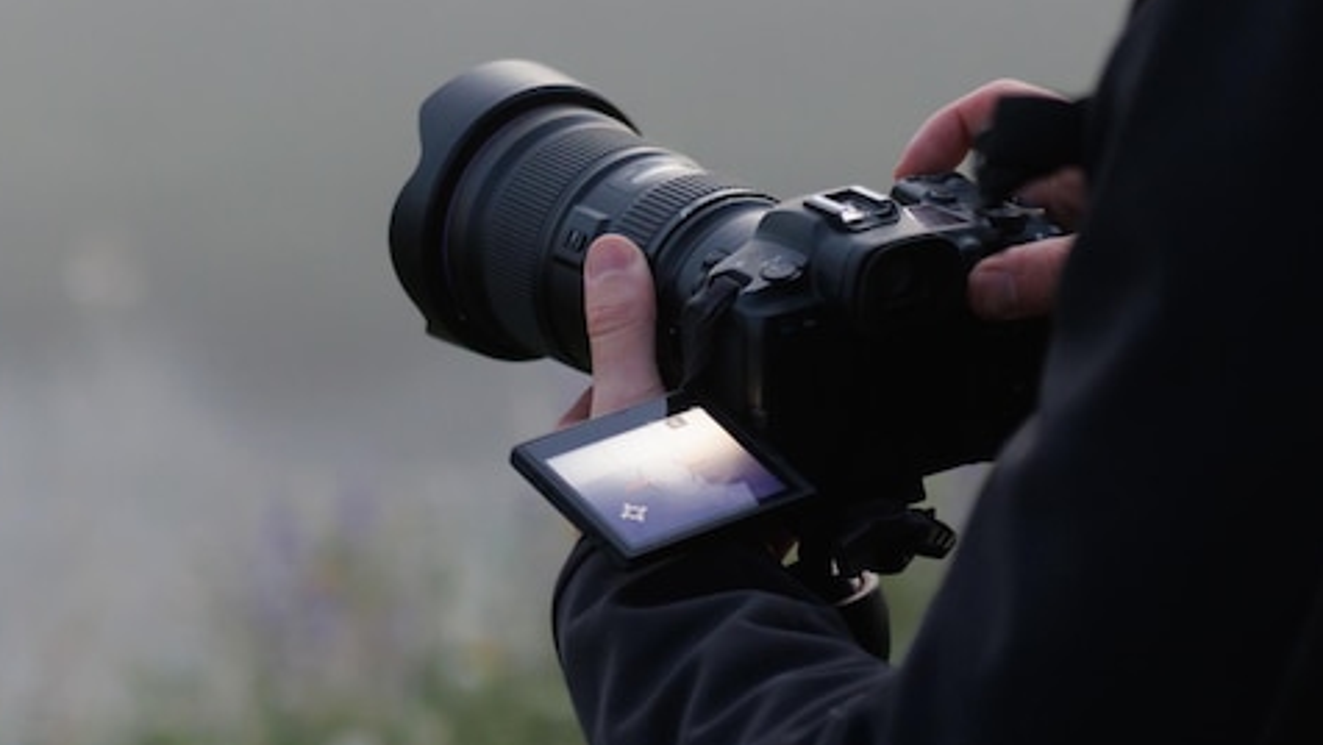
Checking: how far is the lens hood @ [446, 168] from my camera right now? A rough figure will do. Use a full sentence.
The lens hood @ [446, 168] has a depth from the camera of 1.3 m.
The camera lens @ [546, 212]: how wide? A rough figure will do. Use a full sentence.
The camera lens @ [546, 212] is roughly 0.1 m across.
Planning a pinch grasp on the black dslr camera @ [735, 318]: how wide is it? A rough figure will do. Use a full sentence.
The true width of the black dslr camera @ [735, 318] is 0.1 m.
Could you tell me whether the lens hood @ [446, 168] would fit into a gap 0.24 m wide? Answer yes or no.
yes
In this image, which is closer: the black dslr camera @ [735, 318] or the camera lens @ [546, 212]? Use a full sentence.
The nearer to the camera, of the black dslr camera @ [735, 318] and the camera lens @ [546, 212], is the black dslr camera.
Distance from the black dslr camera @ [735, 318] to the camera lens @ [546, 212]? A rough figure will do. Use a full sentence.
The straight-line distance between the camera lens @ [546, 212] and the black dslr camera @ [735, 318] is 0.2 m.
